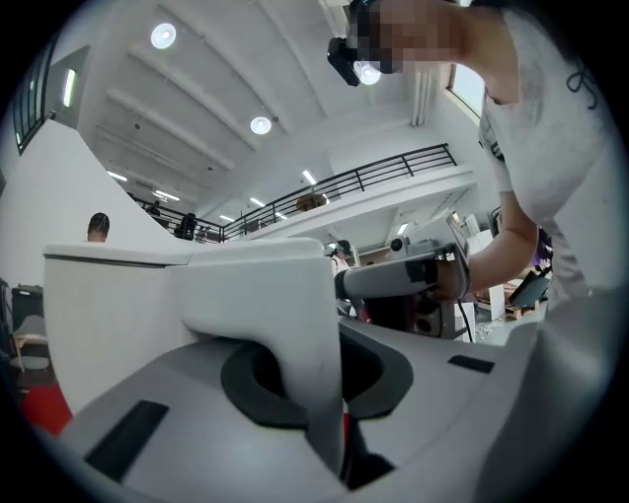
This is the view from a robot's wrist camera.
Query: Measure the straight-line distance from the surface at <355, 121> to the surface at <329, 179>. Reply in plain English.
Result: From the surface at <355, 121> to the surface at <329, 179> it is 6.2 feet.
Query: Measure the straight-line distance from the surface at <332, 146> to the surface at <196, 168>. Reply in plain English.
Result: From the surface at <332, 146> to the surface at <196, 168> it is 13.6 feet.
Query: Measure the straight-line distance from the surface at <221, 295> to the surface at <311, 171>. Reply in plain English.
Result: From the surface at <221, 295> to the surface at <311, 171> it is 15.9 feet.
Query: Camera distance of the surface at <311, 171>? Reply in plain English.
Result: As far as I can tell, the surface at <311, 171> is 13.8 feet from the camera.
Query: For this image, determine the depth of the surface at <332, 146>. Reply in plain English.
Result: In camera coordinates, the surface at <332, 146> has a depth of 12.0 feet.
